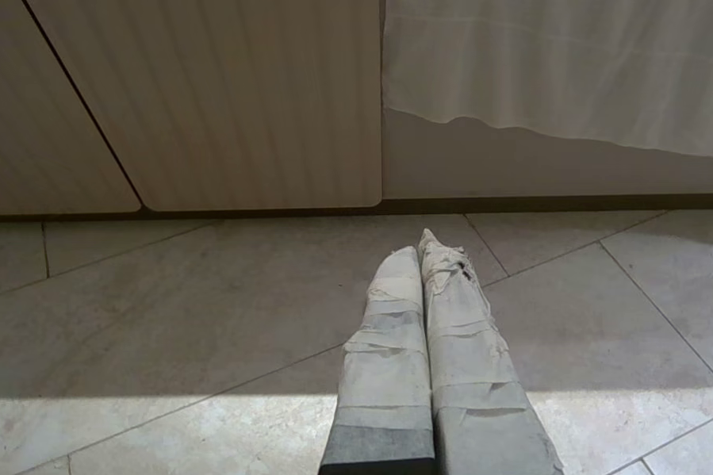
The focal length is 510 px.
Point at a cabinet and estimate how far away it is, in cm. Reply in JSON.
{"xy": [225, 102], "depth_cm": 72.8}
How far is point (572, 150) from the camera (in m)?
0.832
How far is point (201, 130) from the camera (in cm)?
77.0
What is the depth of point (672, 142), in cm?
79.2
